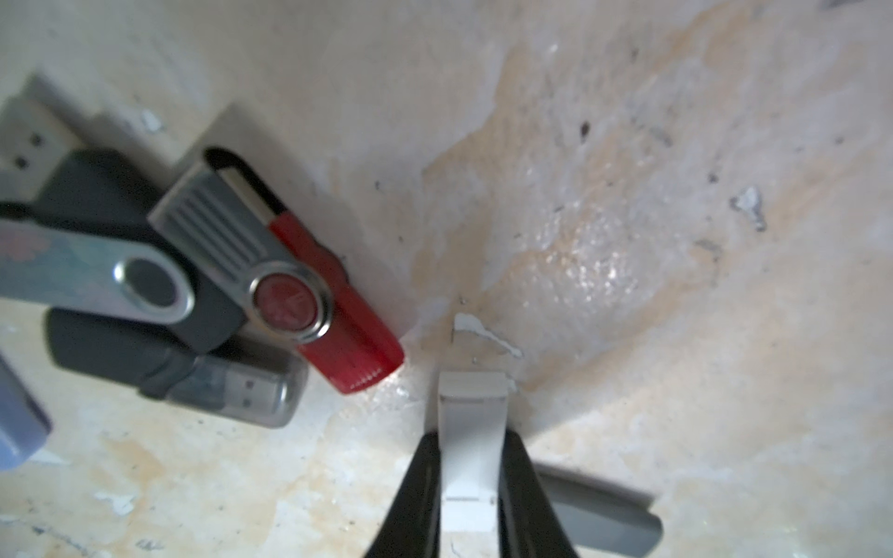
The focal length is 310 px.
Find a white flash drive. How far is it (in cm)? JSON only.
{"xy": [471, 410], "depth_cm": 7.9}
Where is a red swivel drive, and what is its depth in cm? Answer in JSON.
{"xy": [309, 285], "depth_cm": 6.4}
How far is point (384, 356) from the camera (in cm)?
7.4
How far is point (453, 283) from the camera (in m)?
0.075
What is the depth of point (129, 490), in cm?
10.6
